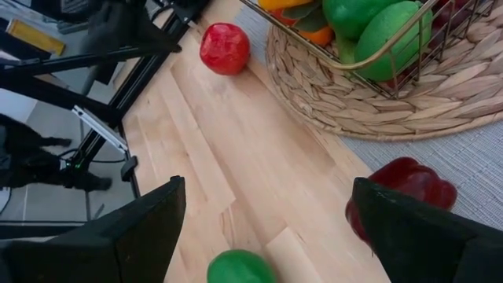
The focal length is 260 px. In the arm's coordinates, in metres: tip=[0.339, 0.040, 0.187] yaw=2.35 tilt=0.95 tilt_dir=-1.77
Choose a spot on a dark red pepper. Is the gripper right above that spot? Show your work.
Dark red pepper: at (404, 176)
Where the gripper would land: (380, 220)
Offset right in the picture: about 0.034 m
Offset up in the picture: about 0.029 m
Picture right, in the arm's axes = (cos(yaw), sin(yaw)) = (cos(2.35), sin(2.35)) = (-0.703, 0.711)
Picture up, in the arm's axes = (-sin(yaw), cos(yaw)) = (-0.711, -0.703)
Move = offset right * picture right + offset up * picture up = 0.034 * (-0.703, 0.711) + 0.029 * (-0.711, -0.703) = (-0.045, 0.004) m
Goal = tip + move = (0.339, 0.040) + (-0.045, 0.004) = (0.294, 0.044) m
Length of the move = sqrt((-0.045)^2 + 0.004^2) = 0.045 m
Lined up (within 0.02 m)? 0.045 >= 0.02, so no
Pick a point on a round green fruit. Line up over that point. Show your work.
Round green fruit: at (238, 266)
Where the gripper would land: (380, 220)
Offset right in the picture: about -0.139 m
Offset up in the picture: about -0.044 m
Picture right, in the arm's axes = (cos(yaw), sin(yaw)) = (cos(2.35), sin(2.35)) = (-0.703, 0.711)
Picture up, in the arm's axes = (-sin(yaw), cos(yaw)) = (-0.711, -0.703)
Move = offset right * picture right + offset up * picture up = -0.139 * (-0.703, 0.711) + (-0.044) * (-0.711, -0.703) = (0.129, -0.068) m
Goal = tip + move = (0.339, 0.040) + (0.129, -0.068) = (0.468, -0.028) m
Length of the move = sqrt(0.129^2 + (-0.068)^2) = 0.146 m
Lined up before the move (within 0.02 m)? 0.146 >= 0.02, so no
